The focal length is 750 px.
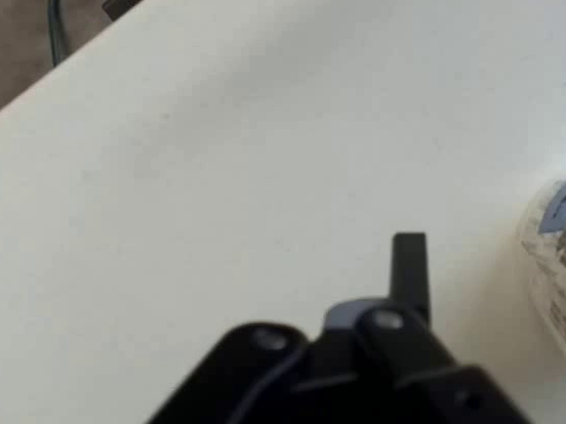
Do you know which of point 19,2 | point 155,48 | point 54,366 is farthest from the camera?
point 19,2

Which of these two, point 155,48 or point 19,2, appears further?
point 19,2

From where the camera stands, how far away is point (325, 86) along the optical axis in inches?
9.14

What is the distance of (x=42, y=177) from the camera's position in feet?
0.784

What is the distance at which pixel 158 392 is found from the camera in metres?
0.254

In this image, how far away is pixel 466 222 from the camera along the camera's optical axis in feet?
0.792

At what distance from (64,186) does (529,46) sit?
0.150 metres

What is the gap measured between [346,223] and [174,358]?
0.070 metres

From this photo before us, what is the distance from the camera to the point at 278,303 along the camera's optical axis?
24.7 cm

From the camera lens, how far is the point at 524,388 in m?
0.255

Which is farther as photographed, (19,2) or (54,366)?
(19,2)

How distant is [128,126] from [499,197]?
0.388ft

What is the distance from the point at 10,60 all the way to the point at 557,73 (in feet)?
3.201

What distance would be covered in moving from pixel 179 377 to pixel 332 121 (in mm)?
97

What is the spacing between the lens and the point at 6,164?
23.8cm

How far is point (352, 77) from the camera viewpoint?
23.1 cm

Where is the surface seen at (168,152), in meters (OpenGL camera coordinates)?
(-0.034, 0.018, -0.237)

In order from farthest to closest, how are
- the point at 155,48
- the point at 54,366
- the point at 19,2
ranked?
the point at 19,2 → the point at 54,366 → the point at 155,48

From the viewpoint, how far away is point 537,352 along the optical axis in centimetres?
25.2

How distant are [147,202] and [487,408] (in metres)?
0.165

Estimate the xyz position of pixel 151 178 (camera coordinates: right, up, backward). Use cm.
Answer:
(-3.9, 1.0, -23.9)

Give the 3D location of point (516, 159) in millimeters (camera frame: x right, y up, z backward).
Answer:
(76, 17, -237)
